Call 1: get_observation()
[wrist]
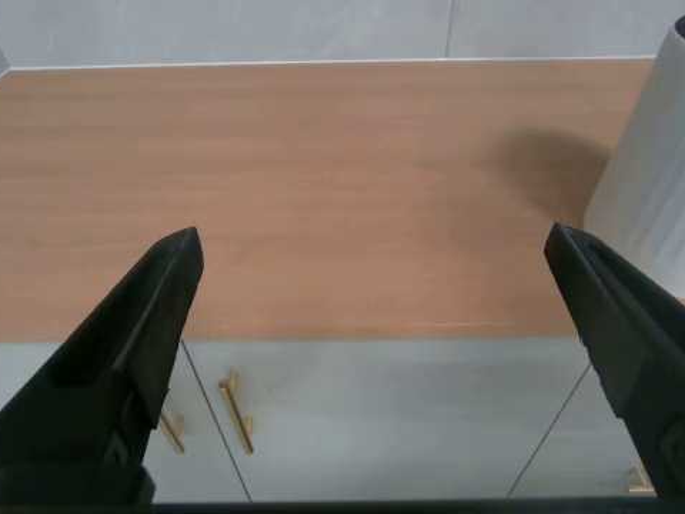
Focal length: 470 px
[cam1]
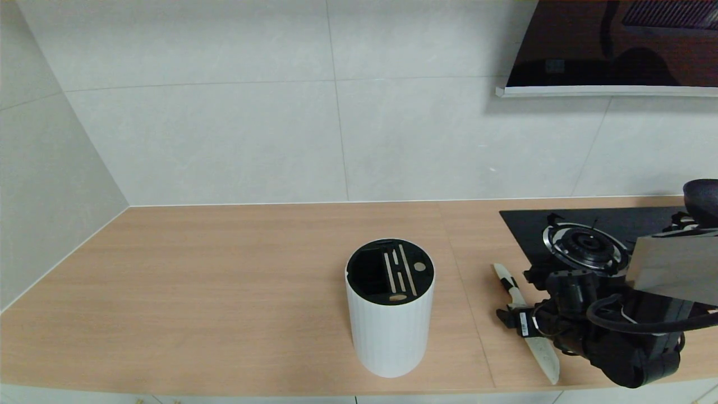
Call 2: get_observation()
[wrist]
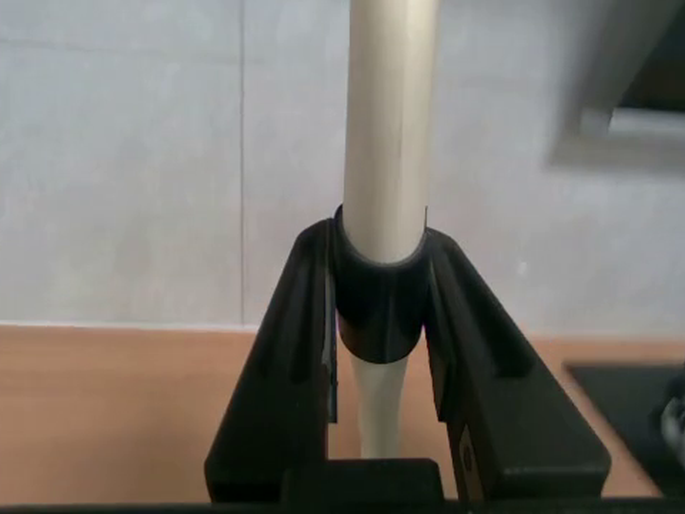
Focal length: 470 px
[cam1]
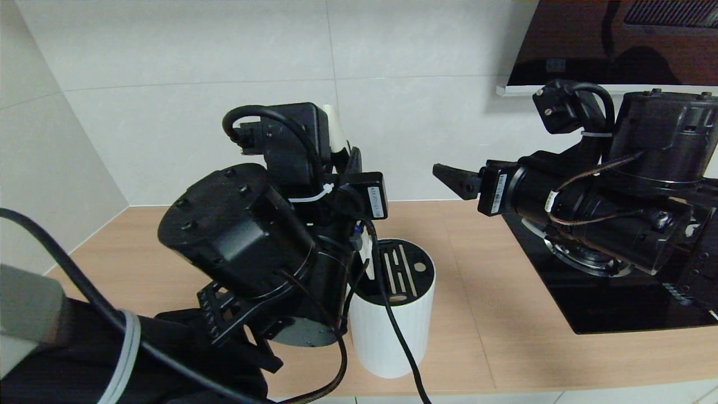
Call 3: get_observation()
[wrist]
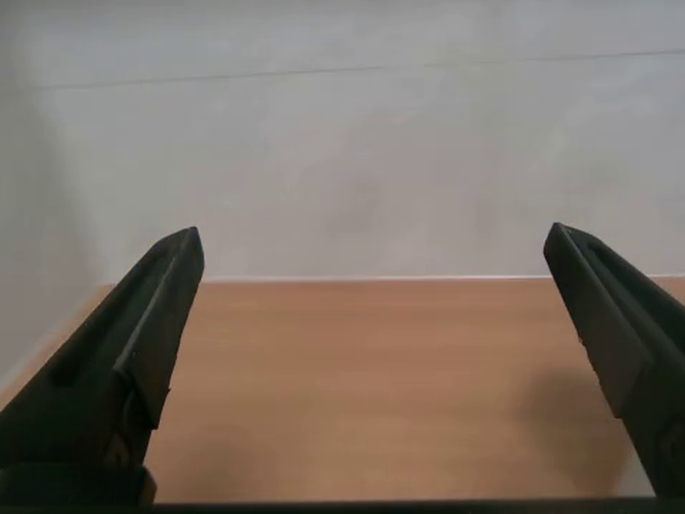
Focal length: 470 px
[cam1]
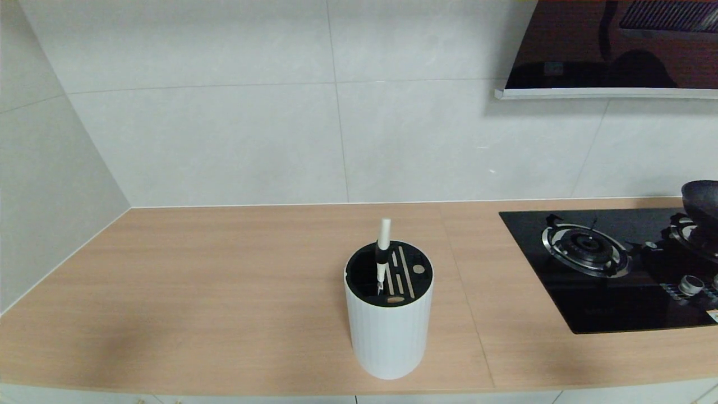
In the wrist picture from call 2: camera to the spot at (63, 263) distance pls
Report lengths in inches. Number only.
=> 25.3
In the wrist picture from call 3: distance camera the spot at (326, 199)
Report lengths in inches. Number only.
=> 32.8
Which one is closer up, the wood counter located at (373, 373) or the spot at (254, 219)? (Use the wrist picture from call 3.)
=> wood counter located at (373, 373)
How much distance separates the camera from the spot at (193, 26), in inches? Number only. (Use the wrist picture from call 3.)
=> 27.9
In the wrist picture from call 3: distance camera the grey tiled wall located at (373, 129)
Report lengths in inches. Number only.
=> 30.2
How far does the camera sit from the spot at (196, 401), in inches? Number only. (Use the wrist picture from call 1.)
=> 17.9
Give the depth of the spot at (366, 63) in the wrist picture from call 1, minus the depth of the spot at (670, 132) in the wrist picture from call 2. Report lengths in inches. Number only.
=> 9.7
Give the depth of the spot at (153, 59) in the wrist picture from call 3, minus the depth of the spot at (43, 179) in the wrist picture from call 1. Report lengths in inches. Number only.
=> 7.2
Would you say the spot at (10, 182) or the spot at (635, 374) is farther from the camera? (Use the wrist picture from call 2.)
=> spot at (635, 374)
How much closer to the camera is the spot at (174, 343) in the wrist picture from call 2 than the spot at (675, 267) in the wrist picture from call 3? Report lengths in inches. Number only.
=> 8.6
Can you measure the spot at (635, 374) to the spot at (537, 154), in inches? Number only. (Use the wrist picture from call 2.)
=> 15.4
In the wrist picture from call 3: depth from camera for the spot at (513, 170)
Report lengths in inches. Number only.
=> 30.9
